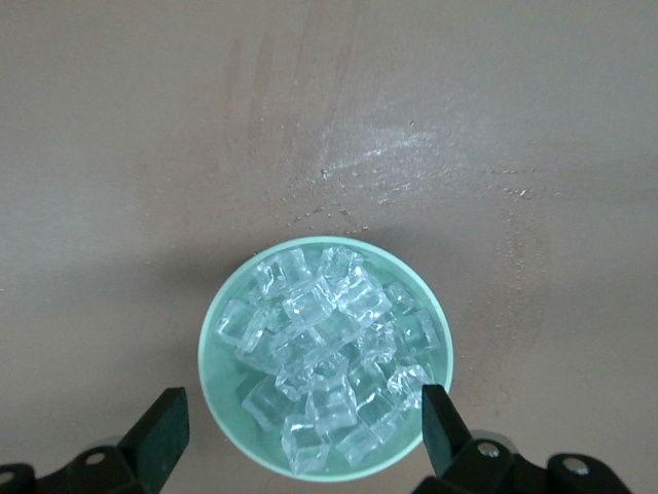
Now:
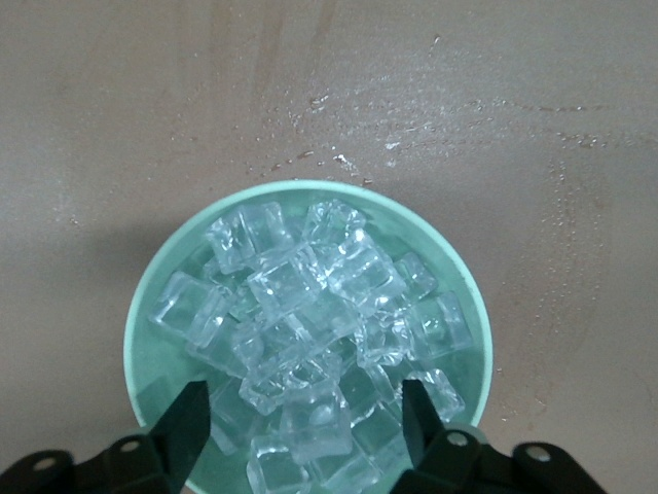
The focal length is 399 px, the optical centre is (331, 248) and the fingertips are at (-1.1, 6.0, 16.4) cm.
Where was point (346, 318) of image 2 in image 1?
[351, 329]
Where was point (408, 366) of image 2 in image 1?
[396, 363]
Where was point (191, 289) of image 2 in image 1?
[241, 311]
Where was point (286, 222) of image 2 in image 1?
[307, 261]
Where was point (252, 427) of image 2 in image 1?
[285, 410]
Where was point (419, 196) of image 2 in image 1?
[404, 237]
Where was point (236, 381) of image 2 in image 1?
[272, 377]
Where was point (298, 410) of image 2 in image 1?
[318, 396]
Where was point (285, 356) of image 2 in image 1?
[307, 358]
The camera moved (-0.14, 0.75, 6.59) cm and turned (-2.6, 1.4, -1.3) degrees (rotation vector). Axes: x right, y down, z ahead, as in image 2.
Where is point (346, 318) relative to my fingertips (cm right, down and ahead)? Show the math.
Same point in image 1: (351, 329)
Lens distortion: small
Without the rotation = (351, 329) rotated by (2.6, -1.4, 1.3) degrees = (339, 311)
Shift in x = 339 - 346 = -7 px, too small to triangulate
Estimated depth: about 15.6 cm
Right of the camera = (x - centre x) * depth / focal length = (346 - 331) * 15.6 / 399 = 0.6 cm
Down from the camera = (y - centre y) * depth / focal length = (318 - 248) * 15.6 / 399 = 2.7 cm
Offset = (right, down, depth) - fingertips = (0.6, 2.7, 15.6) - (-1.1, 6.0, 16.4) = (1.7, -3.3, -0.8) cm
Between the fingers? no
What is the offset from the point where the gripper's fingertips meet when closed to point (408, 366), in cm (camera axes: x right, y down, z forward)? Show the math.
Same point in image 1: (396, 363)
Lens distortion: small
Without the rotation = (396, 363) rotated by (2.6, -1.4, 1.3) degrees = (383, 345)
Shift in x = 383 - 408 = -25 px
Pixels from centre = 383 - 331 = 52 px
Depth = (focal length * move right - pixels from centre * move ahead) / shift = (399 * (-0.14) - 52 * 6.59) / (-25) = (-55.86 - 342.68) / (-25) = -398.54 / (-25) = 15.9 cm
Right of the camera = (x - centre x) * depth / focal length = (408 - 331) * 15.9 / 399 = 3.1 cm
Down from the camera = (y - centre y) * depth / focal length = (366 - 248) * 15.9 / 399 = 4.7 cm
Offset = (right, down, depth) - fingertips = (3.1, 4.7, 15.9) - (-1.1, 6.0, 16.4) = (4.2, -1.3, -0.5) cm
Between the fingers? maybe
